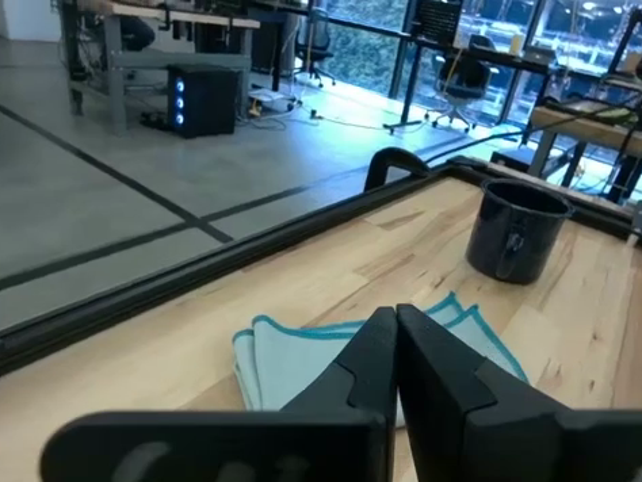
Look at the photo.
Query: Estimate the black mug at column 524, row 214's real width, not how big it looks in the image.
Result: 8.5 cm
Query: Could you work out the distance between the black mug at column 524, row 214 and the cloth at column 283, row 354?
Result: 29.0 cm
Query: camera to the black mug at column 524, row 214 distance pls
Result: 45.5 cm
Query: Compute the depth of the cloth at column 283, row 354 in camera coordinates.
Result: 31.6 cm
